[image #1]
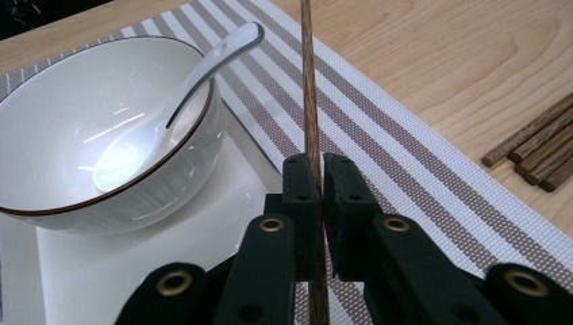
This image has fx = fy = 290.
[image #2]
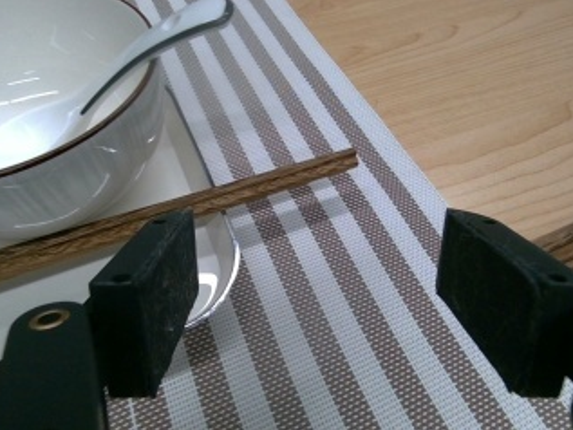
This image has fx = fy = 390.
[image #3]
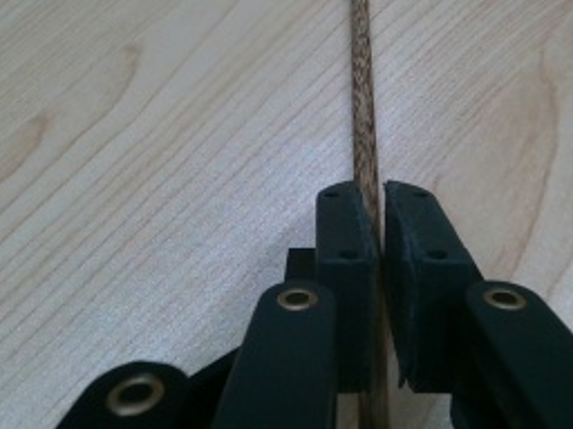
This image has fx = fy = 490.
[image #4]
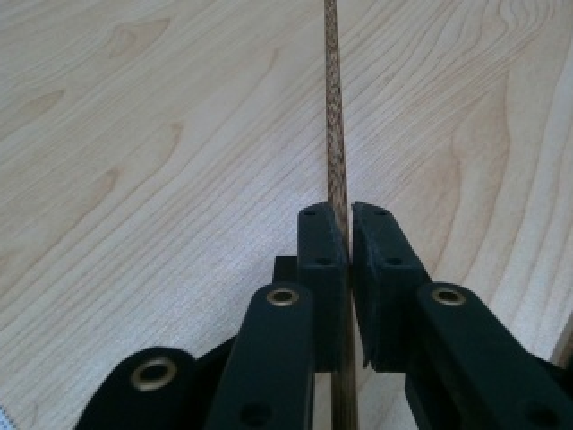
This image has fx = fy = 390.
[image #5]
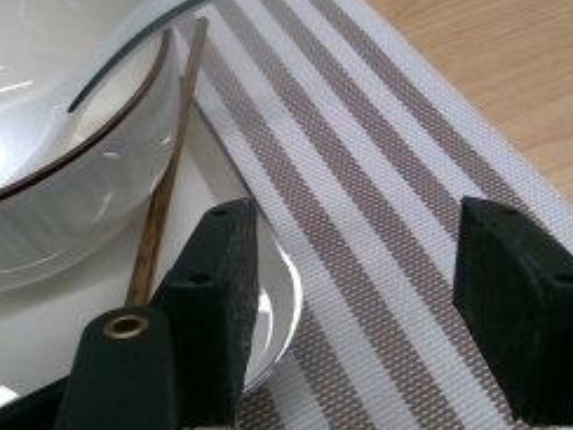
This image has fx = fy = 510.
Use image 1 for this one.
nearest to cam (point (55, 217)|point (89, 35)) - Point (55, 217)
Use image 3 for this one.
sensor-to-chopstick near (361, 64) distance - 5.3 inches
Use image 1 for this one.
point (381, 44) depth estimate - 10.0 inches
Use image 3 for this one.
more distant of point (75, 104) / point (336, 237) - Point (75, 104)
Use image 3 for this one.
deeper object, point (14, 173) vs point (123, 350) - Point (14, 173)
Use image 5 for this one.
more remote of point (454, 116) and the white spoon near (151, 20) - Point (454, 116)
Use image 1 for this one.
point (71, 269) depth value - 6.5 inches
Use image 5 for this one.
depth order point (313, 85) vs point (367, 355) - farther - Point (313, 85)
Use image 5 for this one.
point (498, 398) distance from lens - 5.8 inches
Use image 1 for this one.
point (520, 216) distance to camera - 6.3 inches
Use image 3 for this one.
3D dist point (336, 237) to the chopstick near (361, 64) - 2.8 inches
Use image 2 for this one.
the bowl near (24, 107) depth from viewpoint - 6.9 inches
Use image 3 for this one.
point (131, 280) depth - 4.5 inches
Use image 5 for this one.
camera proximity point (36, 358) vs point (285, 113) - Point (36, 358)
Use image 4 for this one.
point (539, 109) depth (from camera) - 6.6 inches
